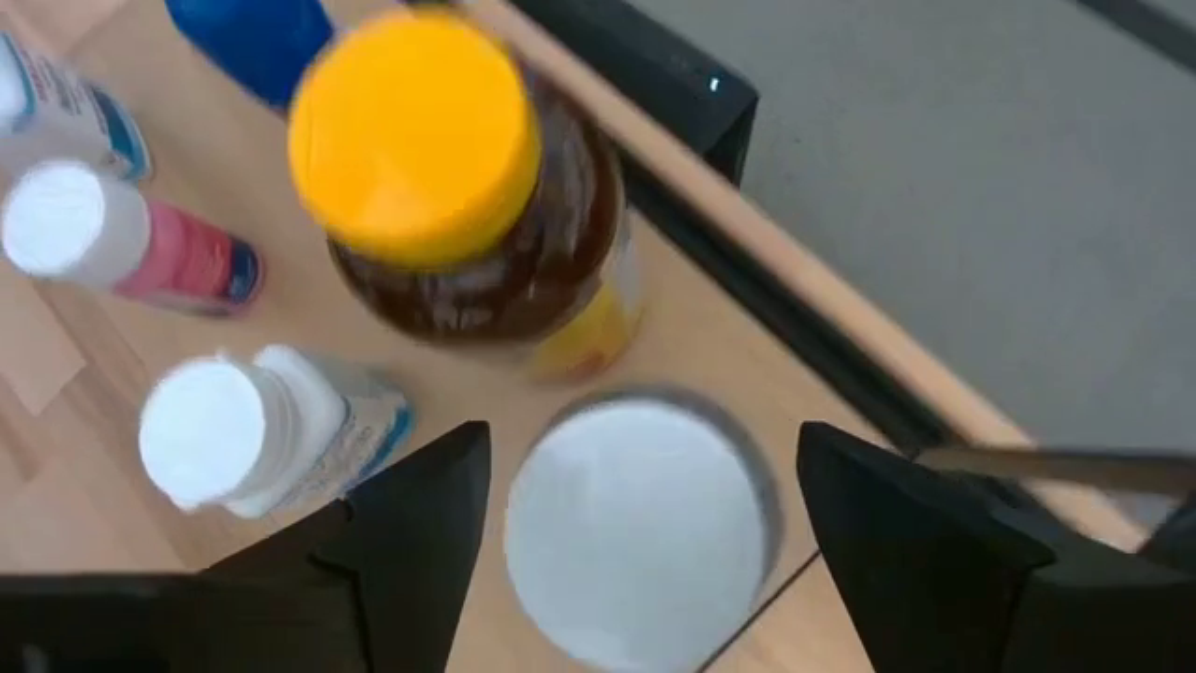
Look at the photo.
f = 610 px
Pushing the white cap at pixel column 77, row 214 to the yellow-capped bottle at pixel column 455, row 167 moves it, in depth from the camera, closer
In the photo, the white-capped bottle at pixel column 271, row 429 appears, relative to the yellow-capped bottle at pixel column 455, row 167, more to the left.
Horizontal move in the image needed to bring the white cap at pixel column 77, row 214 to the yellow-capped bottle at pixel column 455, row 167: right.
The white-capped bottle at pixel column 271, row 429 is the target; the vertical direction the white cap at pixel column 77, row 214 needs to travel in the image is down.
